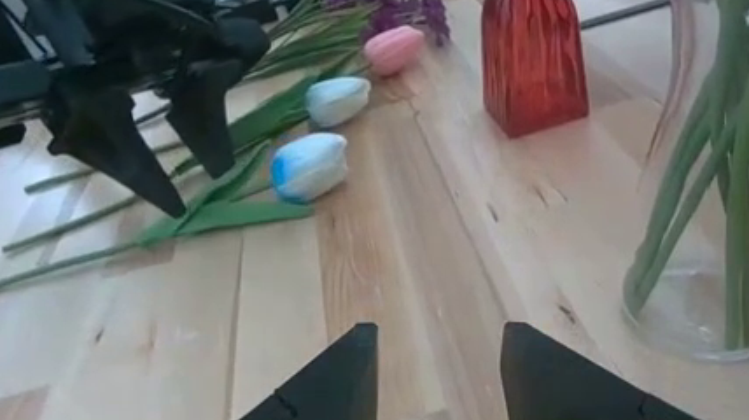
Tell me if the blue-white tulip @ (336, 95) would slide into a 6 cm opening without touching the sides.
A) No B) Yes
B)
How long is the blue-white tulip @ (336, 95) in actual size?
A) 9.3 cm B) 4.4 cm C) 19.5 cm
B)
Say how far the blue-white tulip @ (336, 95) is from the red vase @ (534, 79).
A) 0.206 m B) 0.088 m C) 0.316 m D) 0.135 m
D)
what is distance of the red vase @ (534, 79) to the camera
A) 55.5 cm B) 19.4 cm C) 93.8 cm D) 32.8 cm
D)
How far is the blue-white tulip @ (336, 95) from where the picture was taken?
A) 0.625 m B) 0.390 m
B)
